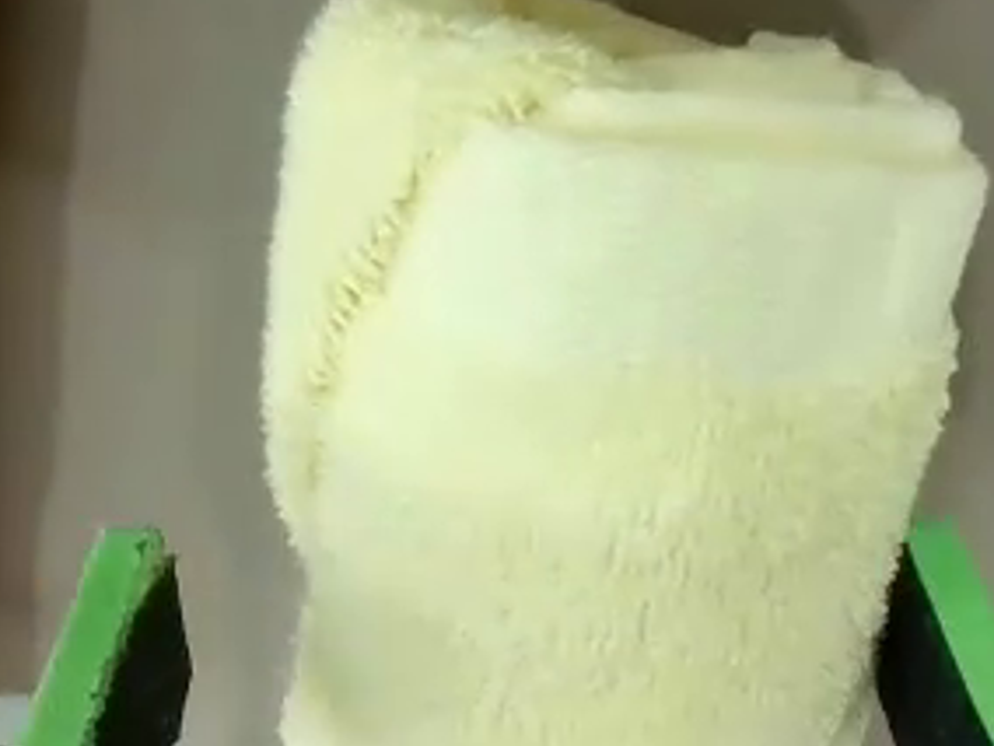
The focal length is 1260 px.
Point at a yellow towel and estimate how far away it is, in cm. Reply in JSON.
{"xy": [610, 344], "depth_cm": 11.2}
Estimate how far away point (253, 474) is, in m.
0.21
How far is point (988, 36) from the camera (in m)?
0.17
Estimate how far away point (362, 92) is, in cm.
11.6
